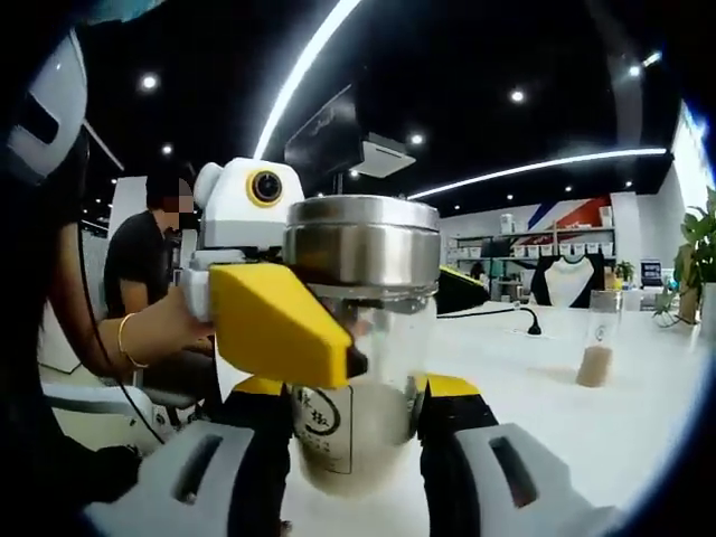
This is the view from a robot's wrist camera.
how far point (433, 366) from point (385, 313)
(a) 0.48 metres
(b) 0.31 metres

b

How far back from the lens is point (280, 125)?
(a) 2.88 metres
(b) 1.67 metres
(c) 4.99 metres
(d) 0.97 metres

a

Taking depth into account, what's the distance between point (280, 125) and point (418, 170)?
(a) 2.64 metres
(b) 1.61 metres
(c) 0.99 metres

a

